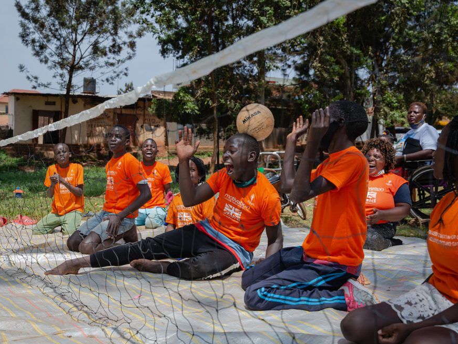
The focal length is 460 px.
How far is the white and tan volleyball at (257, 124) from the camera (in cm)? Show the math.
Edge pixels: (235, 122), (274, 122)
Physical size ≈ 29.8 cm
Size in the image = 274 - 235 = 39 px
Depth = focal length · physical size / size in the image = 460 · 29.8 / 39 = 351.5 cm
